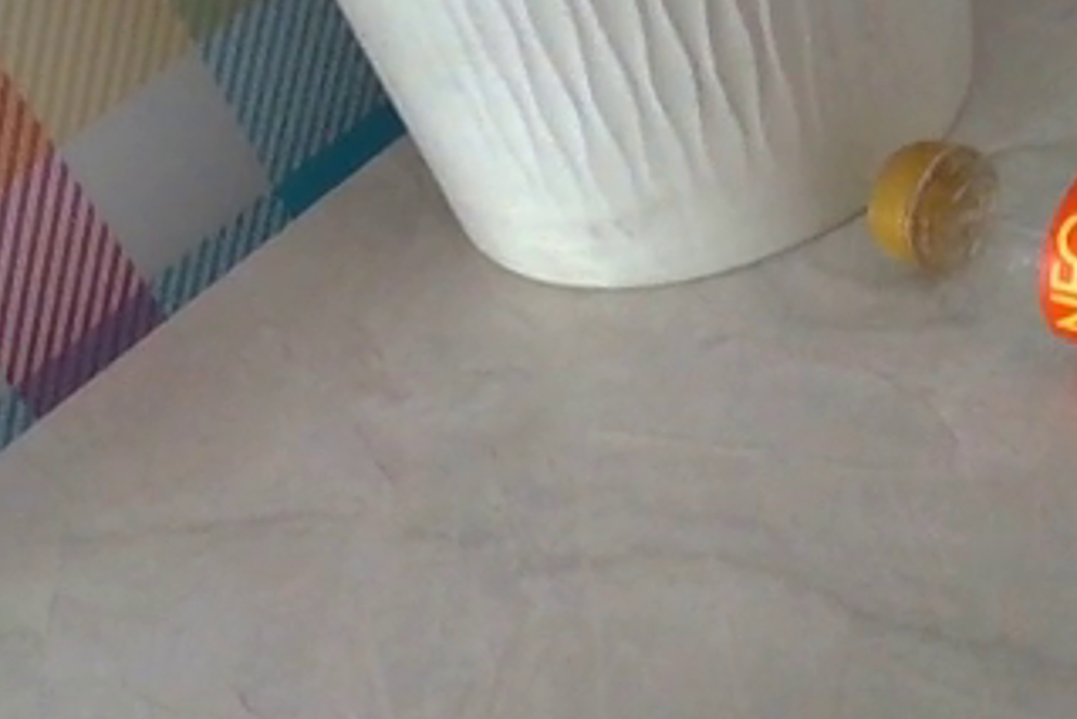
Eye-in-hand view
Q1. Based on the image, is the yellow cap at pixel [923, 207] less than 7 cm across?
A1. yes

Q2. Which horizontal direction must the yellow cap at pixel [923, 207] itself travel to be centred in the picture?
A2. left

